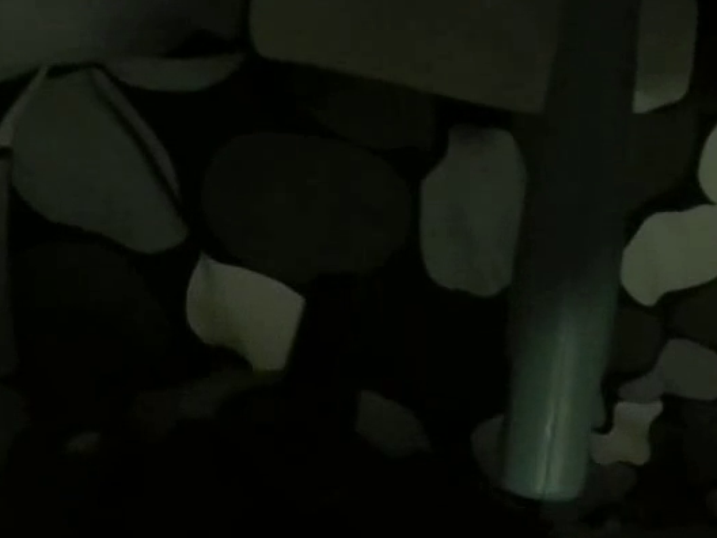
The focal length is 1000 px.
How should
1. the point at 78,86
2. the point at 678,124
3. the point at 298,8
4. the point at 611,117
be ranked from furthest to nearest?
1. the point at 78,86
2. the point at 678,124
3. the point at 298,8
4. the point at 611,117

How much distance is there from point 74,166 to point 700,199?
22.7 cm

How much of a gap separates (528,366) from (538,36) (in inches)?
3.63

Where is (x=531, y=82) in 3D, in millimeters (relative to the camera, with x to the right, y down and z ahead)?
(42, -45, 237)

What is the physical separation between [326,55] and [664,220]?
0.512ft

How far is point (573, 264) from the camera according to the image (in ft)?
0.539

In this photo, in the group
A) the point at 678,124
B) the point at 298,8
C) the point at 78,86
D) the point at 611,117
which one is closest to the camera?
the point at 611,117

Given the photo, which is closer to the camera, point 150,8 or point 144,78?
point 150,8

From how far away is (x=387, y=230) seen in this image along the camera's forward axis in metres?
0.388

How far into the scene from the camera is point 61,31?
239 millimetres

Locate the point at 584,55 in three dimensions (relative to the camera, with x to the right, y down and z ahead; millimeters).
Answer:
(40, -38, 172)

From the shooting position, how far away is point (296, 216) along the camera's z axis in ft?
1.275

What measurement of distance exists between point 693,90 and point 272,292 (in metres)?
0.223

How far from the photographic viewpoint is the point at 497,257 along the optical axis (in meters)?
0.388

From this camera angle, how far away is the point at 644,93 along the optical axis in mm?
241

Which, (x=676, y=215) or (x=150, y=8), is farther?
(x=676, y=215)

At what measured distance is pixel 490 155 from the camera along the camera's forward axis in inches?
13.95

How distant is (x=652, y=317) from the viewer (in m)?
0.382

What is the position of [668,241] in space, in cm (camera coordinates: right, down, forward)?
(10.9, -1.0, 34.3)

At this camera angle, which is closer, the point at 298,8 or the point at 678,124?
the point at 298,8

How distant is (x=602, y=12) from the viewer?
173 millimetres

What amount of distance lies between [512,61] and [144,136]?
181mm

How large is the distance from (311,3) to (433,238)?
0.177 metres
